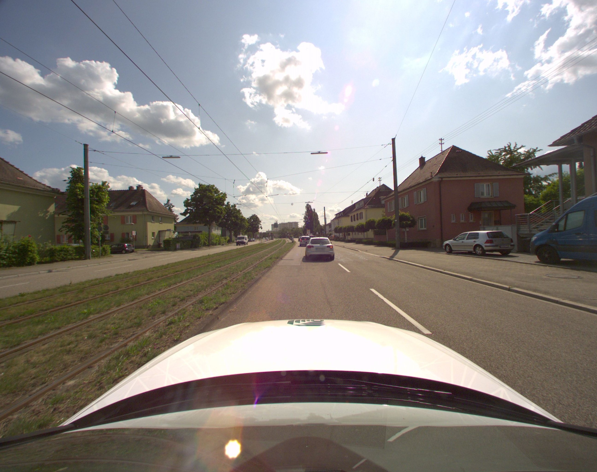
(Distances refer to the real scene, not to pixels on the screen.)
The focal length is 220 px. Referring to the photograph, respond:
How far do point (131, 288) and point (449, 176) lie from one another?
2515 centimetres

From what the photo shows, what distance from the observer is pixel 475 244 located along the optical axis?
13.2 meters

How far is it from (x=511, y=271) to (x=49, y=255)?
1190 inches

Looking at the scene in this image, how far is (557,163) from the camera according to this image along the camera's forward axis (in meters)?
12.4

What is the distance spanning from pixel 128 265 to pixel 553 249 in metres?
23.1

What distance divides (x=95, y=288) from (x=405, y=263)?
13.1 m

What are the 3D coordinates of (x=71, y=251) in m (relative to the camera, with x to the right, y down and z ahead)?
(-20.36, 1.48, 19.69)

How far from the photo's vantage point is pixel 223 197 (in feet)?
142

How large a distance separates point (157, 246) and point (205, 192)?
1273 centimetres

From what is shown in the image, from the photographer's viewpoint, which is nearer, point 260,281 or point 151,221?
point 260,281

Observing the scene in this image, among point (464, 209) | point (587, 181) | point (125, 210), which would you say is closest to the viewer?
point (587, 181)

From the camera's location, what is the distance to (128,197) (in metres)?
39.8

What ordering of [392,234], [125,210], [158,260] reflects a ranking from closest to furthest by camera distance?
[158,260] → [392,234] → [125,210]

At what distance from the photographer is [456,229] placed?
21789 mm

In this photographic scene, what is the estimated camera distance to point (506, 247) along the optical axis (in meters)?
12.2

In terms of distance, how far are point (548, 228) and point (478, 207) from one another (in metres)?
13.2

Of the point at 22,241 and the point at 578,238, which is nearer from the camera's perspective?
the point at 578,238

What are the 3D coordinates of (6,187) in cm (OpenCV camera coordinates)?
(-2443, -384, 1843)

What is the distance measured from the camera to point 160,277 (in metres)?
9.30

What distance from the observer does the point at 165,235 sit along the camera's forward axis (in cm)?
4147

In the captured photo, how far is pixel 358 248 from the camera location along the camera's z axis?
79.8 feet

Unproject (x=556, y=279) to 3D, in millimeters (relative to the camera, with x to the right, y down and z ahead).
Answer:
(7550, 1309, 6635)

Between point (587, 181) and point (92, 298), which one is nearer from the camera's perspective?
point (92, 298)
